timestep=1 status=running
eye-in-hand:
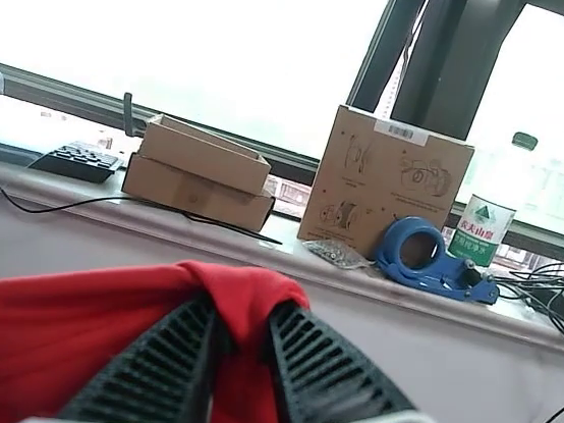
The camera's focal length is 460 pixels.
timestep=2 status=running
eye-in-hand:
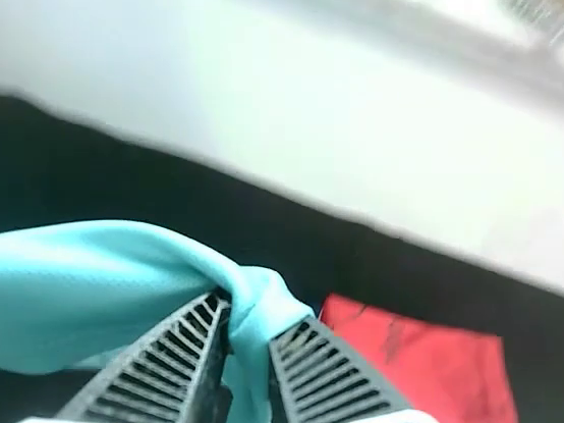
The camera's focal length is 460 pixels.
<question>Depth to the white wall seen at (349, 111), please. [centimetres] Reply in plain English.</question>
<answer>The white wall seen at (349, 111) sits about 52.0 cm away.</answer>
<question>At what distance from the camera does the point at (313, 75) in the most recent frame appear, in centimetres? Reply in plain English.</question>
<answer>Around 50.3 cm.</answer>
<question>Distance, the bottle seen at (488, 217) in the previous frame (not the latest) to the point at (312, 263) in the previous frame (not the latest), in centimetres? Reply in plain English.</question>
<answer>~27.3 cm</answer>
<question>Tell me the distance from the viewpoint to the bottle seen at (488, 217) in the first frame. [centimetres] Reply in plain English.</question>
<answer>Roughly 66.2 cm from the viewpoint.</answer>
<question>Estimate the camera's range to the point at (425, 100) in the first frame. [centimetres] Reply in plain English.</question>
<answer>Looks like 77.2 cm.</answer>
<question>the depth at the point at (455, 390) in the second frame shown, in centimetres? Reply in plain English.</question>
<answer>Somewhere near 43.2 cm.</answer>
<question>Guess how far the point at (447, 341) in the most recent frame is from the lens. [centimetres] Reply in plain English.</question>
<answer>About 47.4 cm.</answer>
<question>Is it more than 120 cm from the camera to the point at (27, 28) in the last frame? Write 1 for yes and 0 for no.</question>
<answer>0</answer>
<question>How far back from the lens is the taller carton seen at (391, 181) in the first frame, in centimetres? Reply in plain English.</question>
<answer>Depth: 65.8 cm.</answer>
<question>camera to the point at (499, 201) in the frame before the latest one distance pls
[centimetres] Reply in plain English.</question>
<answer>Estimated at 67.2 cm.</answer>
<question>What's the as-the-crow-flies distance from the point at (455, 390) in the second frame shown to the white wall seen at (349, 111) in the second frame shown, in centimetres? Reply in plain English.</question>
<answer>Around 30.7 cm.</answer>
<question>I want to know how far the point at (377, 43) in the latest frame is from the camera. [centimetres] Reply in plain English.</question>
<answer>I'd estimate 47.5 cm.</answer>
